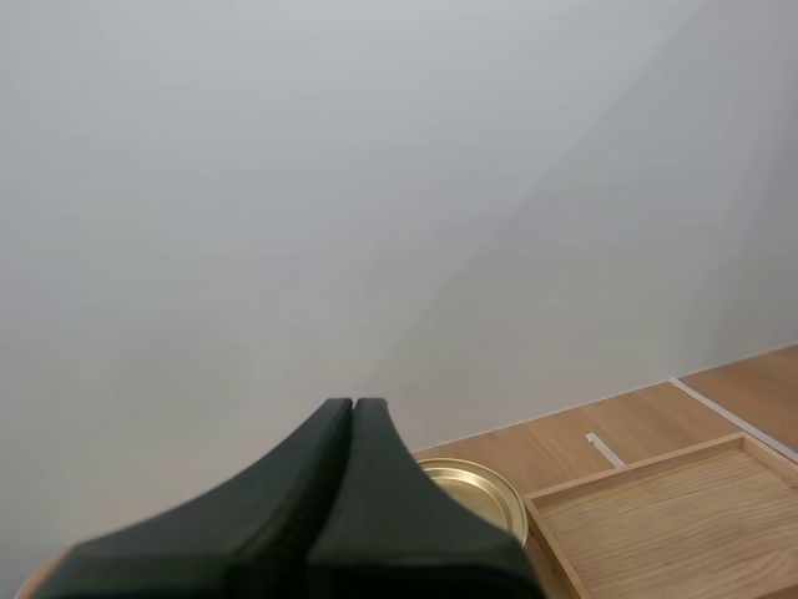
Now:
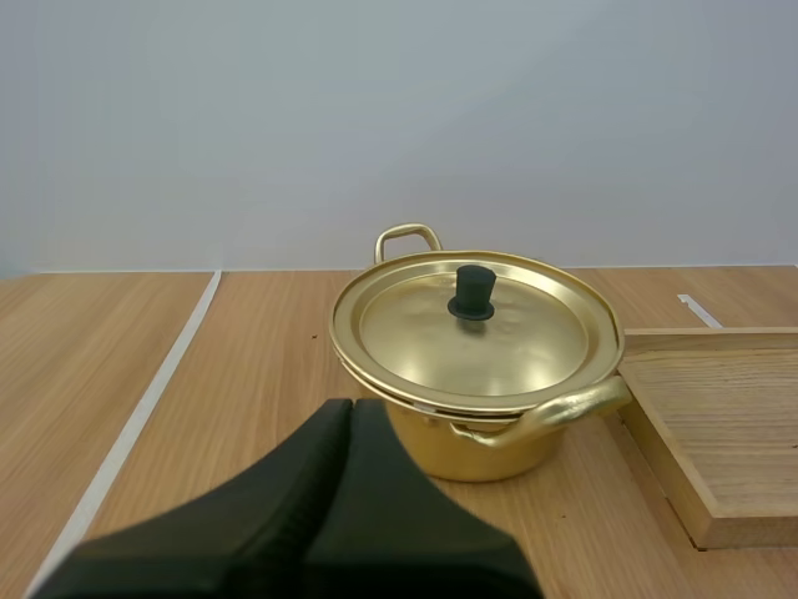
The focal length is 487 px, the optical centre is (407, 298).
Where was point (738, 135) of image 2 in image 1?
[591, 309]
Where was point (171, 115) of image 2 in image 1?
[177, 402]
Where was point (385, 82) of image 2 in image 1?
[331, 342]
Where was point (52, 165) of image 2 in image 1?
[88, 458]
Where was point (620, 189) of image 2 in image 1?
[521, 365]
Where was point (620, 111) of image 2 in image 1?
[502, 317]
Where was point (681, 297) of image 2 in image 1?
[588, 437]
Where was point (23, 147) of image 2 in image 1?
[64, 452]
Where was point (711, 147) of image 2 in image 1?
[575, 322]
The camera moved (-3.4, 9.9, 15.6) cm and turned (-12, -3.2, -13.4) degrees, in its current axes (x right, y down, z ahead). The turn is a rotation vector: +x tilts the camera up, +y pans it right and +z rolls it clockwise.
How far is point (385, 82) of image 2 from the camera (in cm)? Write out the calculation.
Same point in image 1: (331, 342)
Lens distortion: small
Without the rotation = (331, 342) rotated by (12, 3.2, 13.4) degrees = (362, 225)
Disparity in y = 225 - 82 = 143 px
Pixels from centre = 225 - 298 = -73 px
Depth = (focal length * move down - pixels from centre * move ahead) / disparity = (487 * 9.9 - (-73) * 15.6) / 143 = (4821.3 - (-1138.8)) / 143 = 5960.1 / 143 = 41.7 cm
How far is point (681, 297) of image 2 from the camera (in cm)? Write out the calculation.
Same point in image 1: (588, 437)
Lens distortion: small
Without the rotation = (588, 437) rotated by (12, 3.2, 13.4) degrees = (586, 374)
Disparity in x = 586 - 681 = -95 px
Pixels from centre = 586 - 407 = 179 px
Depth = (focal length * move right - pixels from centre * move ahead) / disparity = (487 * (-3.4) - 179 * 15.6) / (-95) = (-1655.8 - 2792.4) / (-95) = -4448.2 / (-95) = 46.8 cm
